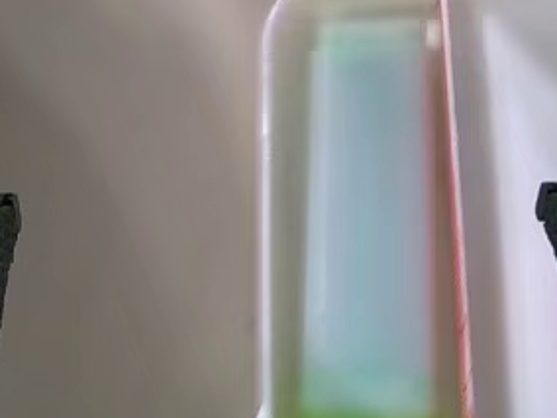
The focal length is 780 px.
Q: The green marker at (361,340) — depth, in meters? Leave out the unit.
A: 0.191
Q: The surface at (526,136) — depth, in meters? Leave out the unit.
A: 0.192
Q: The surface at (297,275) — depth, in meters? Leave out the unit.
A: 0.198
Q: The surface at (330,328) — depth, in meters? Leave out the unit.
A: 0.193
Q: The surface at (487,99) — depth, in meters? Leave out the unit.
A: 0.194
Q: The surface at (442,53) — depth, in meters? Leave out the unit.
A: 0.196
